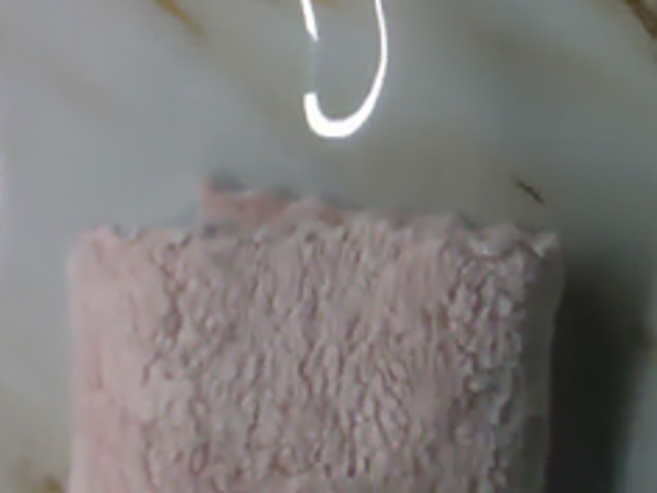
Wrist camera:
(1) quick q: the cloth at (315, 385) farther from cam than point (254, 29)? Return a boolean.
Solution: false
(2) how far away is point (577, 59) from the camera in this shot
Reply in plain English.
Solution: The depth of point (577, 59) is 11.5 inches.
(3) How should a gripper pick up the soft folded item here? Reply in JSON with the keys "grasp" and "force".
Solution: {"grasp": "pinch it across its two sides so the folds stay together", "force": "gentle"}
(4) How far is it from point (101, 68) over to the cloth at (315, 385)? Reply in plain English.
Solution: From point (101, 68) to the cloth at (315, 385) it is 4.2 inches.
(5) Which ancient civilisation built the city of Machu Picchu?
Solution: The Inca
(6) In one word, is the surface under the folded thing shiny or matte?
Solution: Shiny
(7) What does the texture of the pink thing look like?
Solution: It looks fluffy and crinkled, with lots of small ridges running across it.
